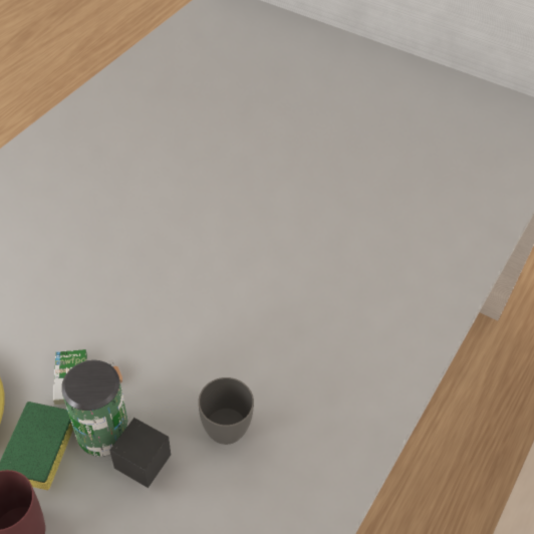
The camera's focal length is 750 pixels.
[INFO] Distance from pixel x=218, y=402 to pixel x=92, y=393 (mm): 181
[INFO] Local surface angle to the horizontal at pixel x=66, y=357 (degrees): 0
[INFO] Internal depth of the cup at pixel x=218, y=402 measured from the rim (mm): 60
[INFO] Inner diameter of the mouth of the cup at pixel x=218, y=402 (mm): 63
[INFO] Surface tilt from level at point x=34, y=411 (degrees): 0
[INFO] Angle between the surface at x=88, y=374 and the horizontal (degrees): 0
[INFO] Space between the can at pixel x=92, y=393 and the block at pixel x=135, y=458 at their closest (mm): 6
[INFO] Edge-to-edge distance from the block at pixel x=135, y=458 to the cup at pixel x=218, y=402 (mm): 45
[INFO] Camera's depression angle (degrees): 50
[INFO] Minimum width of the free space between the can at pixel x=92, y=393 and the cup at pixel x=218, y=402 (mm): 88
